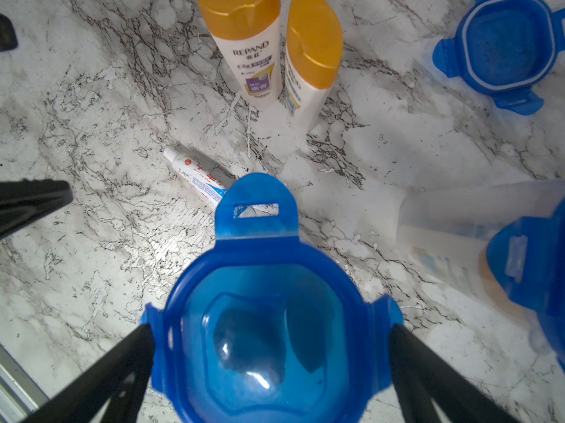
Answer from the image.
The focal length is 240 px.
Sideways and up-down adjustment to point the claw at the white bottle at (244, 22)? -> left 1.6 centimeters, up 11.2 centimeters
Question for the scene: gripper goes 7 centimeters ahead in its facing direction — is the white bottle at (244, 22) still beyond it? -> yes
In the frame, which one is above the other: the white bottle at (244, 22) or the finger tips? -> the white bottle at (244, 22)
